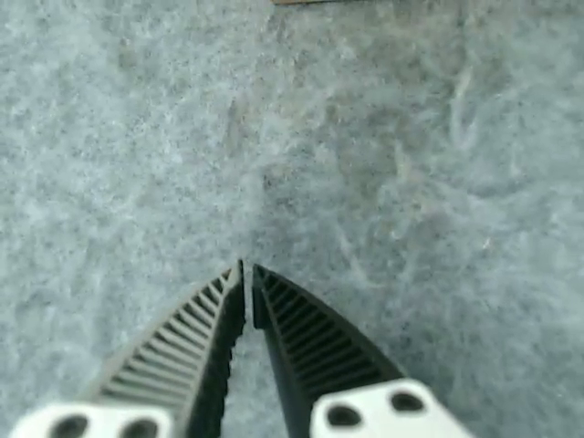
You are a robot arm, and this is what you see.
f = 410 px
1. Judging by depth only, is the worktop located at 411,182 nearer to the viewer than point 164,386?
No
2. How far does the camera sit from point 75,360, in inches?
About 5.5 in from the camera.
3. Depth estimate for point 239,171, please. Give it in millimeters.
I'd say 143 mm.
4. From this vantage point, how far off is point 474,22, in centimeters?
Maybe 14.2 cm.
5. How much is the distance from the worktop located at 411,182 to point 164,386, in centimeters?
Looks like 9.8 cm.
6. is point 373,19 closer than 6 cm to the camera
No
